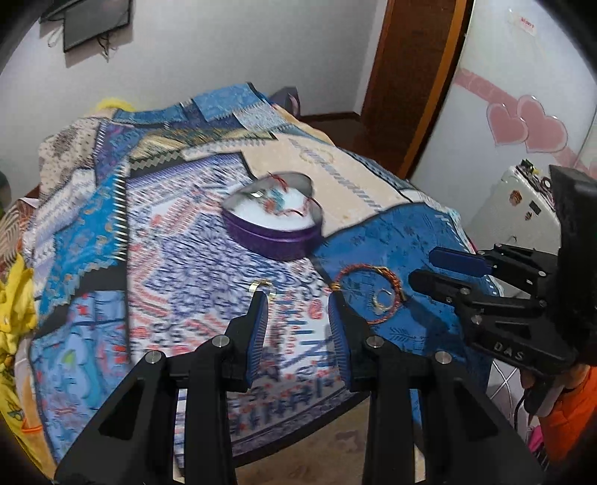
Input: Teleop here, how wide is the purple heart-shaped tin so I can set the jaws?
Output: 0.090 meters
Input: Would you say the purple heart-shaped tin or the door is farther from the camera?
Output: The door
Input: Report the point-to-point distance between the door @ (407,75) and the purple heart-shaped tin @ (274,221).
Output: 1.941 meters
